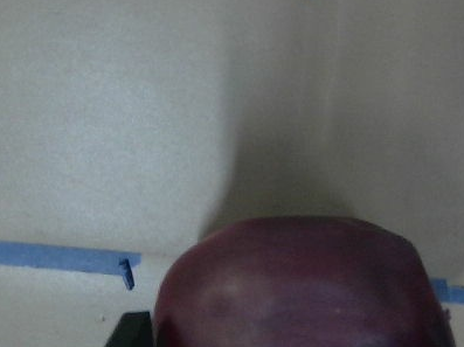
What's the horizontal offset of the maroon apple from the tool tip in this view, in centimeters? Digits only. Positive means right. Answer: -0.7
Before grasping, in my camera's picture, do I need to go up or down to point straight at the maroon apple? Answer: up
